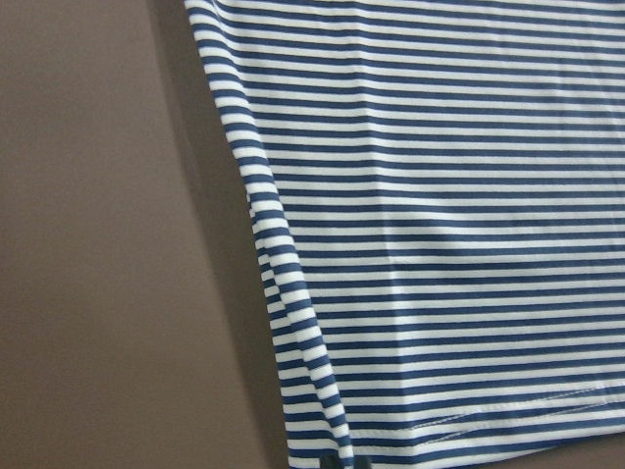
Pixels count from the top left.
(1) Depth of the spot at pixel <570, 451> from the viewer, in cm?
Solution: ~19.7 centimeters
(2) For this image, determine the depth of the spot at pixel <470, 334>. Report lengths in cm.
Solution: ~19.4 centimeters
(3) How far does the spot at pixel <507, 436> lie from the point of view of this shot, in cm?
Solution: ~19.2 centimeters
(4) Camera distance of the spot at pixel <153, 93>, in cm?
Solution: ~18.1 centimeters
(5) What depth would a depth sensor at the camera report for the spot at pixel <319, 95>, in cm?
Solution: ~19.3 centimeters
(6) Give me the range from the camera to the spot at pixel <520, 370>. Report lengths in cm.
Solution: ~19.6 centimeters
